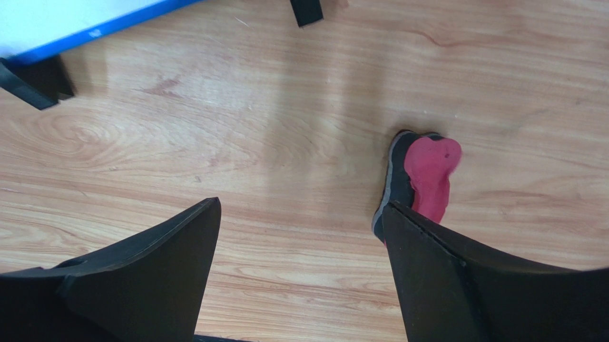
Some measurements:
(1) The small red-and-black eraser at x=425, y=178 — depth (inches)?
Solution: Estimated at 7.0 inches.
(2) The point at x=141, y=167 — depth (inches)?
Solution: Estimated at 8.0 inches.
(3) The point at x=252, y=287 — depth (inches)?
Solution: Estimated at 9.3 inches.
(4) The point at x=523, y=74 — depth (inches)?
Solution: Estimated at 6.8 inches.
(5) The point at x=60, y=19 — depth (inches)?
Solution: Estimated at 5.7 inches.
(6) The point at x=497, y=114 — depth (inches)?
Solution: Estimated at 7.2 inches.
